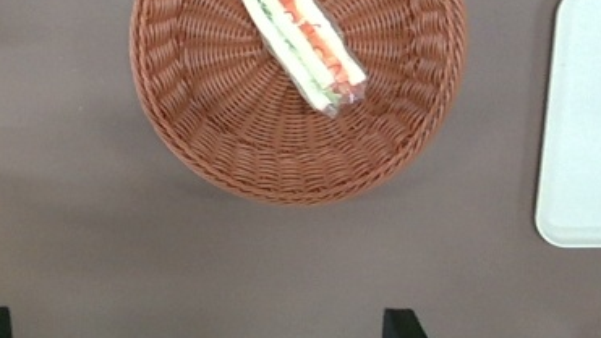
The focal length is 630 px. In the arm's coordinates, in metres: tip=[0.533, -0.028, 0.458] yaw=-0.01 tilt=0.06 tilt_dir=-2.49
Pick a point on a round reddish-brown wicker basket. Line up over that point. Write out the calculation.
Round reddish-brown wicker basket: pixel (198, 92)
Going straight down, the gripper lands at: (254, 78)
Offset right in the picture ≈ -0.054 m
Offset up in the picture ≈ -0.014 m
Picture right, in the arm's axes = (cos(yaw), sin(yaw)) = (cos(-0.01), sin(-0.01)) = (1.000, -0.010)
Picture up, in the arm's axes = (-sin(yaw), cos(yaw)) = (0.010, 1.000)
Move = offset right * picture right + offset up * picture up = -0.054 * (1.000, -0.010) + (-0.014) * (0.010, 1.000) = (-0.054, -0.013) m
Target = tip + move = (0.533, -0.028) + (-0.054, -0.013) = (0.479, -0.041) m
Length of the move = sqrt((-0.054)^2 + (-0.013)^2) = 0.056 m
Lined up before moving (within 0.02 m)? 0.056 >= 0.02, so no
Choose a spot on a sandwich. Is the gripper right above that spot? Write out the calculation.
Sandwich: pixel (302, 36)
Going straight down, the gripper lands at: (254, 78)
Offset right in the picture ≈ 0.041 m
Offset up in the picture ≈ 0.046 m
Picture right, in the arm's axes = (cos(yaw), sin(yaw)) = (cos(-0.01), sin(-0.01)) = (1.000, -0.010)
Picture up, in the arm's axes = (-sin(yaw), cos(yaw)) = (0.010, 1.000)
Move = offset right * picture right + offset up * picture up = 0.041 * (1.000, -0.010) + 0.046 * (0.010, 1.000) = (0.041, 0.046) m
Target = tip + move = (0.533, -0.028) + (0.041, 0.046) = (0.574, 0.018) m
Length of the move = sqrt(0.041^2 + 0.046^2) = 0.062 m
Lined up (within 0.02 m)? 0.062 >= 0.02, so no
